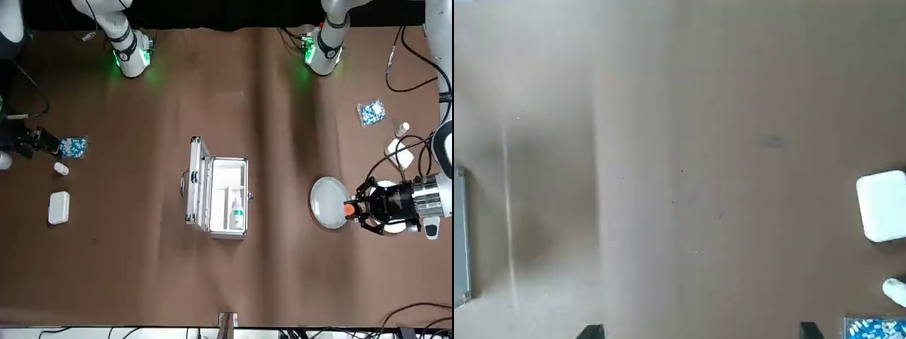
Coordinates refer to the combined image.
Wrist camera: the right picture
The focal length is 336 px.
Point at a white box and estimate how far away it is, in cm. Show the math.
Position in the image: (886, 205)
Opposite edges: (880, 173), (892, 239)
Apparent size = sqrt((892 - 880)^2 + (239 - 173)^2) = 67 px
Physical size ≈ 10.7 cm
Depth = focal length * physical size / apparent size = 336 * 10.7 / 67 = 53.7 cm
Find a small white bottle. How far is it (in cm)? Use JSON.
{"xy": [901, 293], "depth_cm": 52.3}
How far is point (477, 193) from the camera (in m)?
0.587
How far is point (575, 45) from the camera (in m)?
0.564
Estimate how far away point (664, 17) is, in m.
0.555
